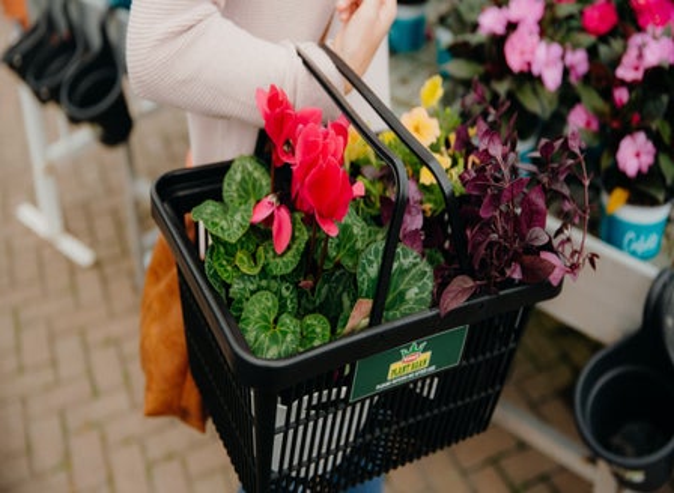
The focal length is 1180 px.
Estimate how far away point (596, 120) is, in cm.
171.6
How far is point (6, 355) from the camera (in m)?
2.493
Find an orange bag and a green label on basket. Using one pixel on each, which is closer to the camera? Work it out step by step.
Orange bag: pixel (166, 344), depth ≈ 134.2 cm
Green label on basket: pixel (408, 362), depth ≈ 108.7 cm
Compare the depths: 108.7 < 134.2
Answer: green label on basket
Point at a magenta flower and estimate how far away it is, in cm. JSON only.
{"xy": [313, 157], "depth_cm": 100.4}
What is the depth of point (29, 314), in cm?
260.3
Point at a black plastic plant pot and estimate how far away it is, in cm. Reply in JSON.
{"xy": [98, 99], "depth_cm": 224.4}
